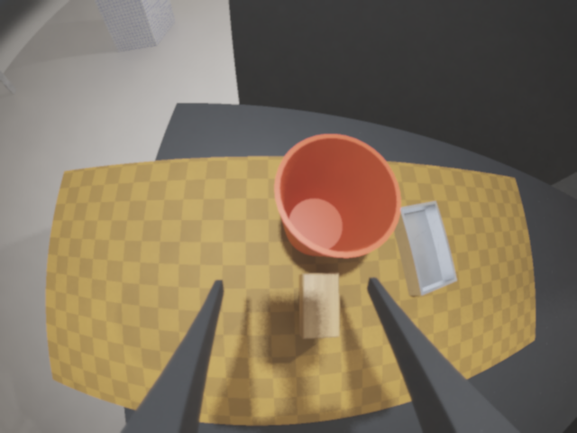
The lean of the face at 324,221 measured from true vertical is 90°.
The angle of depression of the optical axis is 73°.
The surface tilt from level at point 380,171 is 82°.
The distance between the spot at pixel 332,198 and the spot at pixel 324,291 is 3.3 inches.
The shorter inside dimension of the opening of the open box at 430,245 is 1.7 inches.
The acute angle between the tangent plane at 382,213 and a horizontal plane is 82°.
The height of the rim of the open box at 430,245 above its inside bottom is 0.8 inches.
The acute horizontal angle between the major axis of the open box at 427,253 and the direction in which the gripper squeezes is 80°.
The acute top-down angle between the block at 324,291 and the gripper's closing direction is 89°.
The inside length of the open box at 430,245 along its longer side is 3.1 inches.
